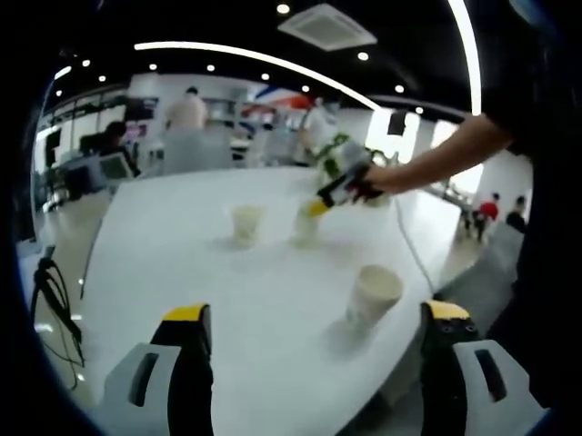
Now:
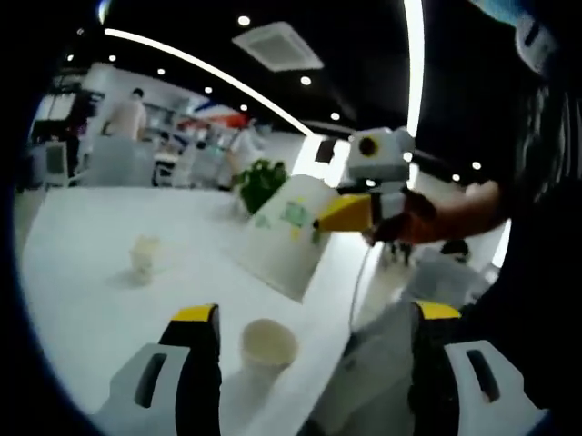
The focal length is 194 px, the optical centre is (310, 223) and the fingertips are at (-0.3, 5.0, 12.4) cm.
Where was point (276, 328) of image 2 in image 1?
[382, 270]
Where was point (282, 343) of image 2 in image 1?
[390, 282]
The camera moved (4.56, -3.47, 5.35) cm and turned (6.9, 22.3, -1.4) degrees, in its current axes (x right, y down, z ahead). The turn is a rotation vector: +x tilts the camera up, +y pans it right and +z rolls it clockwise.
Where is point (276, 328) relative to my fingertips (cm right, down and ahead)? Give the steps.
In image 1: (382, 270)
Lens distortion: too large to triangulate
Depth ≈ 22.8 cm
Right of the camera ≈ -4.5 cm
Down from the camera ≈ 13.9 cm
Offset = (right, down, depth) − fingertips = (-4.5, 13.9, 22.8) − (-0.3, 5.0, 12.4) = (-4.2, 8.9, 10.4) cm
Between the fingers? no
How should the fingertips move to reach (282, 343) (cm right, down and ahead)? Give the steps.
In image 1: (390, 282)
Lens distortion: too large to triangulate
Depth ≈ 21.0 cm
Right of the camera ≈ -3.6 cm
Down from the camera ≈ 15.3 cm
Offset = (right, down, depth) − fingertips = (-3.6, 15.3, 21.0) − (-0.3, 5.0, 12.4) = (-3.3, 10.3, 8.6) cm
Between the fingers? no
